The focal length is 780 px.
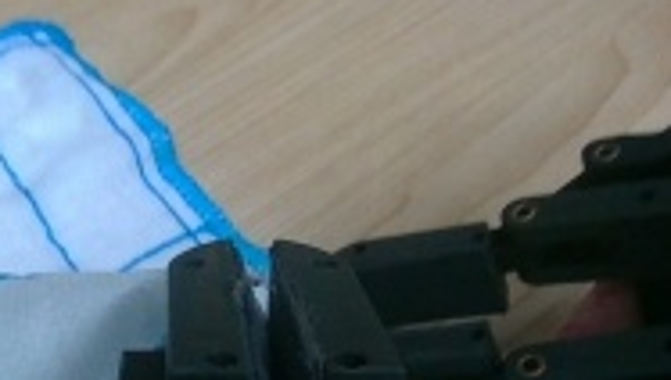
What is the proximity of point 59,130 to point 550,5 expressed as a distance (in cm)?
20.7

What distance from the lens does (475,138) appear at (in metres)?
0.266

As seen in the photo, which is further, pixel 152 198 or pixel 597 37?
pixel 597 37

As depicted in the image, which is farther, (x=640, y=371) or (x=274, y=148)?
(x=274, y=148)

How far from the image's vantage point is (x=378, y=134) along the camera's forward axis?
0.252 metres

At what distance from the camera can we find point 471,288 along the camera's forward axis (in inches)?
7.12

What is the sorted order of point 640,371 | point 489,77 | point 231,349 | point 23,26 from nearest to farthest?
point 231,349 → point 640,371 → point 23,26 → point 489,77

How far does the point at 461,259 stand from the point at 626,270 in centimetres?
3.4

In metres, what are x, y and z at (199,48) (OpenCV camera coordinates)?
(-0.044, -0.045, 0.251)

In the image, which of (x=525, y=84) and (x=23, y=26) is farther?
(x=525, y=84)

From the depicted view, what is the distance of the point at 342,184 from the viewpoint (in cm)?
23.3

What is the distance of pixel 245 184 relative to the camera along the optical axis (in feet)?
0.725

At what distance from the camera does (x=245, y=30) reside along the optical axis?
0.869 feet

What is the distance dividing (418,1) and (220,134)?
4.37 inches

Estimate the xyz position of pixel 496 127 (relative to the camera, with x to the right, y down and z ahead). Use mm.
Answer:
(51, -19, 274)

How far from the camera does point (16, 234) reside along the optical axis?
18.3 centimetres

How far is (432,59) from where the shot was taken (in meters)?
0.286

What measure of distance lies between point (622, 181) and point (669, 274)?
0.86 inches

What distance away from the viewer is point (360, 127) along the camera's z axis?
25.2 centimetres

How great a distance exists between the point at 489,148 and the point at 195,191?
0.102 m

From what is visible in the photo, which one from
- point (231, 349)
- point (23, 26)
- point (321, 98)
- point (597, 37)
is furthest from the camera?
point (597, 37)

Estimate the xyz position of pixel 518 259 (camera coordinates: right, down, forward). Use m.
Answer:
(0.039, 0.016, 0.183)

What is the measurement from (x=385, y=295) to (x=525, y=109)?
0.125 m
